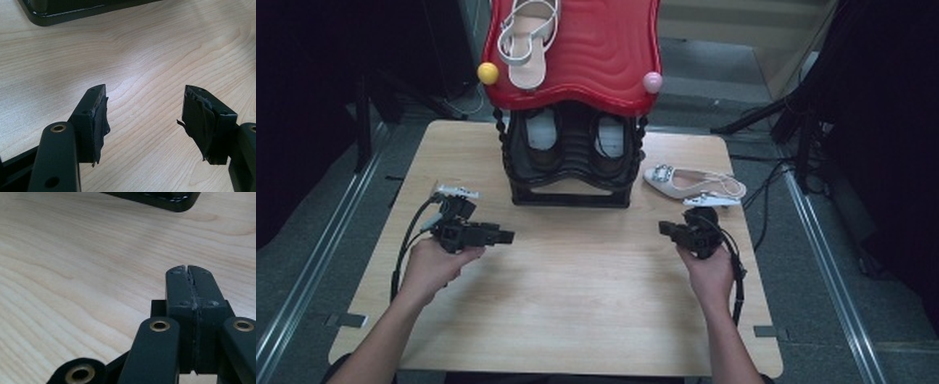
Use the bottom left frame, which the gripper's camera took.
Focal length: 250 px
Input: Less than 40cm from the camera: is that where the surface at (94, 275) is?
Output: yes
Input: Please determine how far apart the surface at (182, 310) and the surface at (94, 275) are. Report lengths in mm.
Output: It comes to 134mm.
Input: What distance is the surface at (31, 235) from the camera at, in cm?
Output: Its depth is about 25.3cm.
